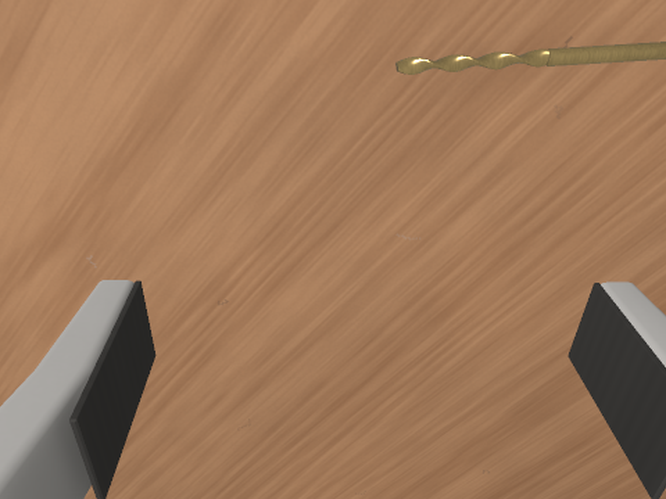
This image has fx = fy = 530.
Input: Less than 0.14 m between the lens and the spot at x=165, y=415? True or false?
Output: false
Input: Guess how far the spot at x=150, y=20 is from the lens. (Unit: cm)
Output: 12 cm
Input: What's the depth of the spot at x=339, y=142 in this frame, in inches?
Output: 5 in
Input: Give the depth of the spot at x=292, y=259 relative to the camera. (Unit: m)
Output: 0.15 m
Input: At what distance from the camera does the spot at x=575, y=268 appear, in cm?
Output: 16 cm
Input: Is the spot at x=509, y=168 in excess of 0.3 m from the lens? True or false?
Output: false
